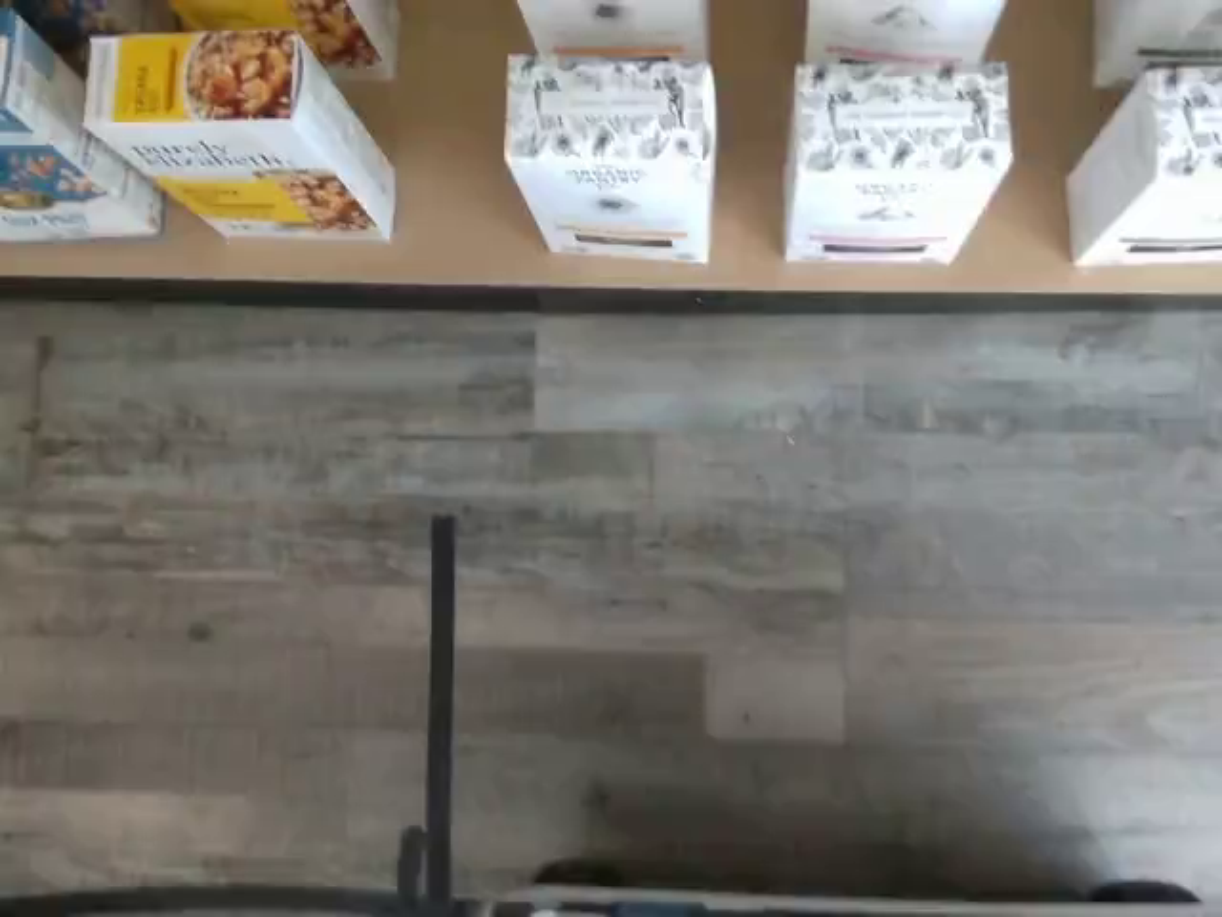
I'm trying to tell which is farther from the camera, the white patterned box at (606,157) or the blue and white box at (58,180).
the blue and white box

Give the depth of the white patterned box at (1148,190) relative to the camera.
approximately 27.0 in

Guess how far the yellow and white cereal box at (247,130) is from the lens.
approximately 27.4 in

